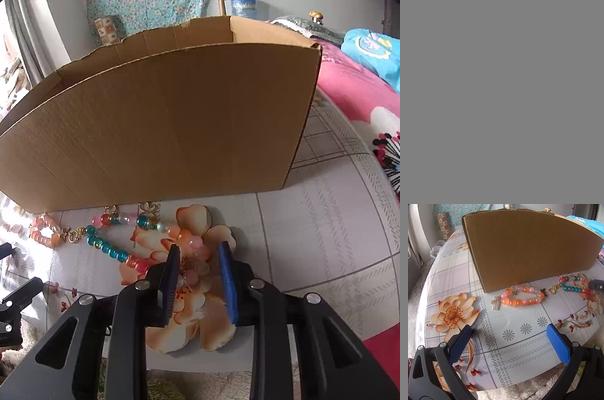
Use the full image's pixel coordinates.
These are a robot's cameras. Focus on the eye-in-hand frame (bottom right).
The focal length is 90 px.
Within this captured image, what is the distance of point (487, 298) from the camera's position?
0.143 metres

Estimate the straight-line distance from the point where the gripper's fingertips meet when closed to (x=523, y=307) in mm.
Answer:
32

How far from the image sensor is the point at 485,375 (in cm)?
8.6

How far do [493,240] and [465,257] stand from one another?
166 mm

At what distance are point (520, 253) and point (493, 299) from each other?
7.7 centimetres

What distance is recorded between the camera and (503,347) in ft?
0.346

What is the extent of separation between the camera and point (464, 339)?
0.091 metres

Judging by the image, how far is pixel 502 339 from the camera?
11.0 cm

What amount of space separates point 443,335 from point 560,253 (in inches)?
8.65

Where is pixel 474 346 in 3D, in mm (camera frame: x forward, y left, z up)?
(105, 41, -58)

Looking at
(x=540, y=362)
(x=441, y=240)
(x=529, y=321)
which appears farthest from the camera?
(x=441, y=240)

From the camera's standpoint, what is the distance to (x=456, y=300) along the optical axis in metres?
0.141

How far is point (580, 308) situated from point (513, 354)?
135 millimetres

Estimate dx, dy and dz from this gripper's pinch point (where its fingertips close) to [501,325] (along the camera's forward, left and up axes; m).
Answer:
(-0.010, 0.010, 0.001)

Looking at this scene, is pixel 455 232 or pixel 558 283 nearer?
pixel 558 283

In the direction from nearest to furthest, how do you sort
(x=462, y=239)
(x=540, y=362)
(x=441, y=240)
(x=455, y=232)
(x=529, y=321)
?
1. (x=540, y=362)
2. (x=529, y=321)
3. (x=462, y=239)
4. (x=455, y=232)
5. (x=441, y=240)

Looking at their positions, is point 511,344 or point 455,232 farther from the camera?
point 455,232

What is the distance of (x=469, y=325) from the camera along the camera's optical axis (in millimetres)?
110

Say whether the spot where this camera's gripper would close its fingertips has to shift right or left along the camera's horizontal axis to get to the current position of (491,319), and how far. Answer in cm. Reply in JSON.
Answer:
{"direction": "left", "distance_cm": 2.4}

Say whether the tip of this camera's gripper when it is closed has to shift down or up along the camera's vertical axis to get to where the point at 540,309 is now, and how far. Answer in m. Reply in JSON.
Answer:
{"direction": "up", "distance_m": 0.021}

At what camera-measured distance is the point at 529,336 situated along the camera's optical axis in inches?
4.36

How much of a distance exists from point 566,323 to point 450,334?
0.173m

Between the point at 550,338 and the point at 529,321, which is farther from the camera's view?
the point at 529,321

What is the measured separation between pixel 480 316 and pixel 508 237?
10.7 centimetres

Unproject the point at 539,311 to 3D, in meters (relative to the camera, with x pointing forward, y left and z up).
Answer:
(0.129, -0.048, -0.014)

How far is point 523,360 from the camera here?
0.314 ft

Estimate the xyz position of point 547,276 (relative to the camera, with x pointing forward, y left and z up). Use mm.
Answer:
(158, -79, 47)
